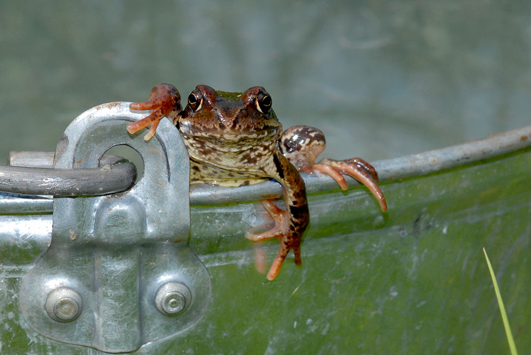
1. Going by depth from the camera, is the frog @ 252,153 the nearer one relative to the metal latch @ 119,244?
Nope
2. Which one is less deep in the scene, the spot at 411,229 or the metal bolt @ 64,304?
The metal bolt @ 64,304
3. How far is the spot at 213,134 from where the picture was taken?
Around 22.0 cm
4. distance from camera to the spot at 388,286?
Around 23.4 cm
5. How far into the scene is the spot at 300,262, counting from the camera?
Around 21.9 cm
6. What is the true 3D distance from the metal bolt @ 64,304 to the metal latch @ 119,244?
Around 2.0 cm
